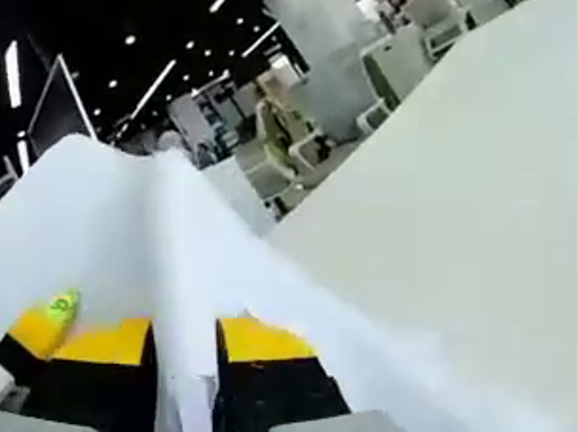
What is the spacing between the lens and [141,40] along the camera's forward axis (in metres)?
4.331

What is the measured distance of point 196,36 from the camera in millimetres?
4472

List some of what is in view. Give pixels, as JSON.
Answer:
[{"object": "papers", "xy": [126, 241]}]

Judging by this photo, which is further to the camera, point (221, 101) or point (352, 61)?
point (221, 101)

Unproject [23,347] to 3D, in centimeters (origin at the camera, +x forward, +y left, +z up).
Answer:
(18.4, 14.2, -8.3)

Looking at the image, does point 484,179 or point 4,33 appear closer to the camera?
point 484,179

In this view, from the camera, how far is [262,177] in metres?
2.492

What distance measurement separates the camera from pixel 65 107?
0.561 m

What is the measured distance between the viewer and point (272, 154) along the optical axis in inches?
97.42

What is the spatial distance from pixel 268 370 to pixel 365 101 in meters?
2.332

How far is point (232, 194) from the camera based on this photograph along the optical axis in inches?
81.12

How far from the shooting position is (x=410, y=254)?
286 mm

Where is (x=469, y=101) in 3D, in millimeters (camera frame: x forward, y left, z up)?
(488, -253, 138)

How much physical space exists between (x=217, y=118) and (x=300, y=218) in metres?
4.238

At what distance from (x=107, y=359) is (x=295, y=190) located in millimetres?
2375

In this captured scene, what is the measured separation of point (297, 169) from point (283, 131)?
31.7 centimetres

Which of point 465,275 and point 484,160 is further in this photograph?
point 484,160

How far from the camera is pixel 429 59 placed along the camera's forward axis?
326.6 cm
